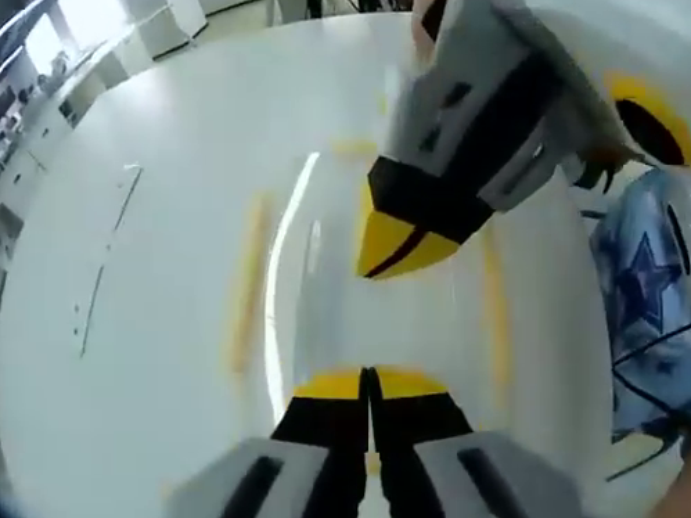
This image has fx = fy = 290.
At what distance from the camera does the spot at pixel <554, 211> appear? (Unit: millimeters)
Around 228 millimeters.

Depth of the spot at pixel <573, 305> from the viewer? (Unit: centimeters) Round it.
19 centimeters or so.

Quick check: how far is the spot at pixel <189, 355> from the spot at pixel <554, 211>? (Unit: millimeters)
370 millimeters or so.

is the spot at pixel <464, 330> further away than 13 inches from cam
no

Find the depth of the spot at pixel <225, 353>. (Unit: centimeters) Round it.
It's roughly 23 centimeters from the lens.

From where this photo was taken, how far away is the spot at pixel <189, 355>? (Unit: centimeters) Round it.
About 23 centimeters from the camera.

